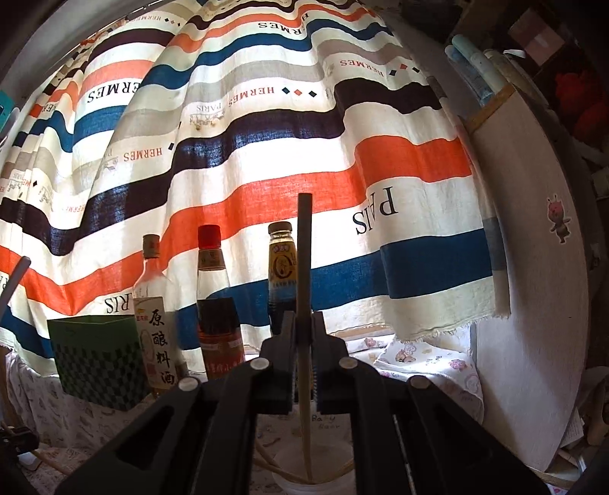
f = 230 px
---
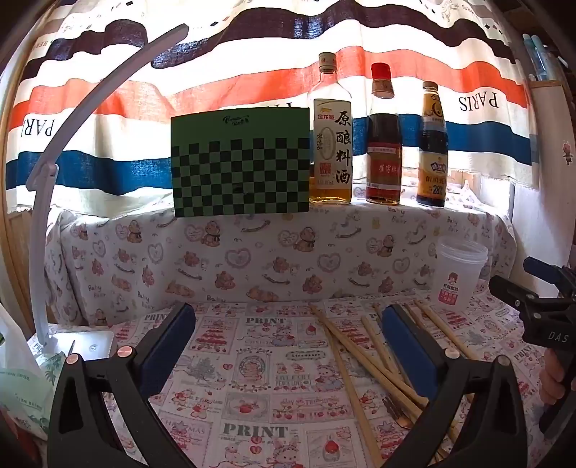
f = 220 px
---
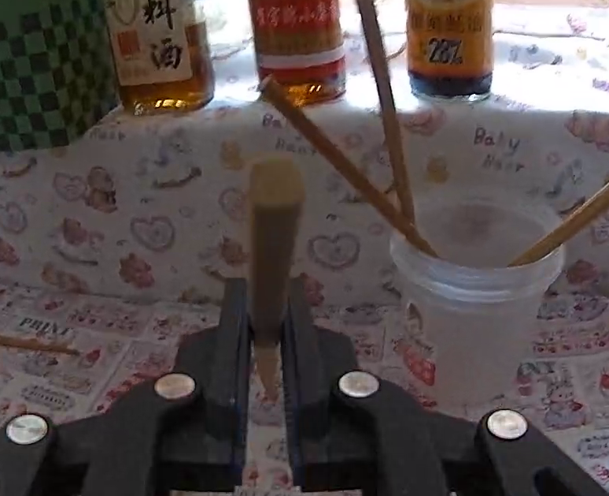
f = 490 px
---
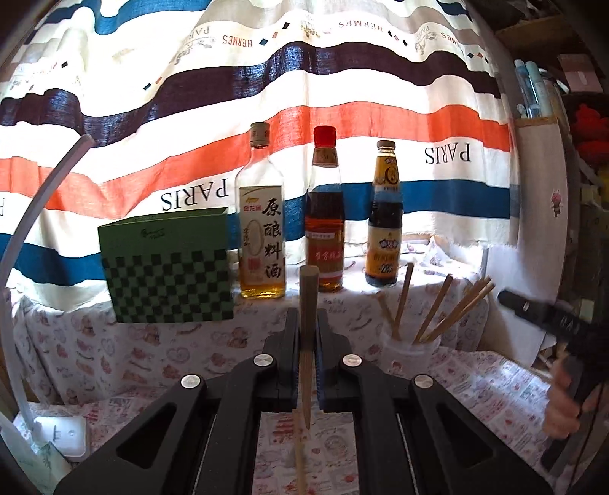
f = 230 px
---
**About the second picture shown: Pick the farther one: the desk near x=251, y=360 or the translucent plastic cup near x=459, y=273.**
translucent plastic cup

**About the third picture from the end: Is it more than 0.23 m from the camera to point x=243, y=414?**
no

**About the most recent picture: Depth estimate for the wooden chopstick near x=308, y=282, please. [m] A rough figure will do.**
0.10

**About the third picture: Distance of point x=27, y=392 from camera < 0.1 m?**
no

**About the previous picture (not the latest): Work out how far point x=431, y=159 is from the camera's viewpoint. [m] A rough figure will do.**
0.29

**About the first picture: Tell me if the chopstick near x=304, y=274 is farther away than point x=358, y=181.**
no

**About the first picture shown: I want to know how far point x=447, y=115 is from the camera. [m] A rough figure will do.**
0.25

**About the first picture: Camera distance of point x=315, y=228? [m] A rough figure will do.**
0.34

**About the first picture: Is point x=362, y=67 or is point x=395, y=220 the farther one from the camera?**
point x=362, y=67

